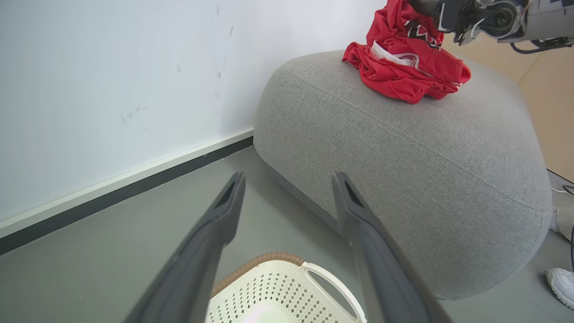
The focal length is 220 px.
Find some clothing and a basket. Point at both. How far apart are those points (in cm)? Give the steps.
Clothing: pixel (409, 70), depth ≈ 32.7 cm
Basket: pixel (270, 292), depth ≈ 37.2 cm
Offset in the image plane ≈ 42.8 cm
Depth offset = 37.2 - 32.7 = 4.5 cm
Distance = √(offset in the image plane² + depth offset²) = √(42.8² + 4.5²) = 43.0 cm
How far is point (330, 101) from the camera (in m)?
0.373
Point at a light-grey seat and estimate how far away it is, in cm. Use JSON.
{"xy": [439, 158], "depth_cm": 30.6}
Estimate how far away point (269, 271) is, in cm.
33.7
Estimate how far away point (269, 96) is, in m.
0.439
